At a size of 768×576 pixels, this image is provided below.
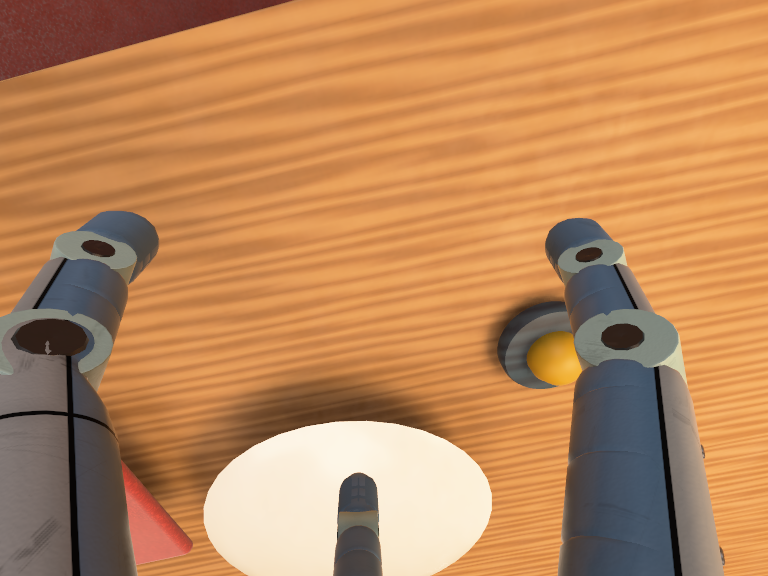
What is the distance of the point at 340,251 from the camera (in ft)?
1.00

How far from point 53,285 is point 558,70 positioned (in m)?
0.31

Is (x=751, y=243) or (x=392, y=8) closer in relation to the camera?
(x=392, y=8)

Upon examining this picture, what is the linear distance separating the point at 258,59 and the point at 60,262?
0.22m

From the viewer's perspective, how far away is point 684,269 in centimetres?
33.5

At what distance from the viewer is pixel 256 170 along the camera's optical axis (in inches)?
10.61

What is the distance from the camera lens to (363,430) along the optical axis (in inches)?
12.50

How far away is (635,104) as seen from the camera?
0.27 metres

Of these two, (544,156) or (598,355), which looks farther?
(544,156)

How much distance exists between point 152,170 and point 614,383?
1.030 feet

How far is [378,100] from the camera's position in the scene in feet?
0.83

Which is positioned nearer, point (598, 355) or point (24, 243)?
point (598, 355)

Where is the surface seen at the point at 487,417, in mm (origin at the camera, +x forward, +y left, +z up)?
(406, -120, -150)

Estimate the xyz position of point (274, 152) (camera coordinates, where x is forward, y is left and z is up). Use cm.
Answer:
(26.5, 8.3, 10.2)

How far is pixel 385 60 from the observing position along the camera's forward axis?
243 mm

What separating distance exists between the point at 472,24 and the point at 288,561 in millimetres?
535

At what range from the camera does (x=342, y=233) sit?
0.972 feet

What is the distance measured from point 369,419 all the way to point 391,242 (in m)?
0.21

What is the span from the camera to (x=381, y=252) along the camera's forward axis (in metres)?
0.31

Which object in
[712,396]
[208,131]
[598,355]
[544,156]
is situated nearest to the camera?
[598,355]

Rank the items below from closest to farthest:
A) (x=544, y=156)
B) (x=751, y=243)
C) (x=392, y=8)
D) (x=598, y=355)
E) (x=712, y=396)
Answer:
(x=598, y=355)
(x=392, y=8)
(x=544, y=156)
(x=751, y=243)
(x=712, y=396)

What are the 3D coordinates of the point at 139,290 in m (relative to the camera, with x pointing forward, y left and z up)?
(0.307, 0.214, -0.002)

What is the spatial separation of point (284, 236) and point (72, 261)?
219mm
